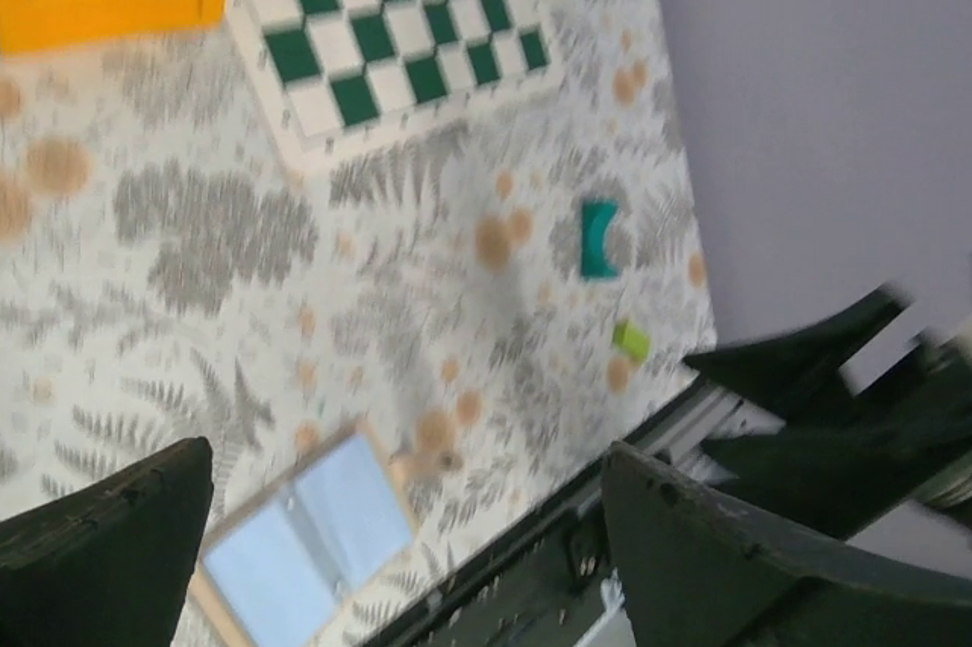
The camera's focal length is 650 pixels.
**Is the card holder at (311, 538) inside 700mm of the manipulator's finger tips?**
Yes.

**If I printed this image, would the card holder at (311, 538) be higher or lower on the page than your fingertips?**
Lower.

